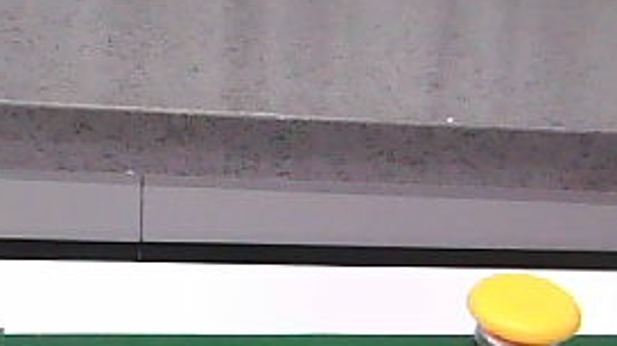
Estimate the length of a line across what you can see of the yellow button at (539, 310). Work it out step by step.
True size ≈ 3.7 cm
Endpoints: (471, 310), (579, 310)
Apparent size = 579 - 471 = 108 px
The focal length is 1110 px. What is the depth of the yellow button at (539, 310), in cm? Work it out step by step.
Depth = focal length * true size / apparent size = 1110 * 3.7 / 108 = 38.0 cm
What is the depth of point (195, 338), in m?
0.460
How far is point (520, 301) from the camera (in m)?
0.376
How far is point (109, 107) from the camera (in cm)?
58.8
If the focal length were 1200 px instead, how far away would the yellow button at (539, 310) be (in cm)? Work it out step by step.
Depth = focal length * true size / apparent size = 1200 * 3.7 / 108 = 41.1 cm
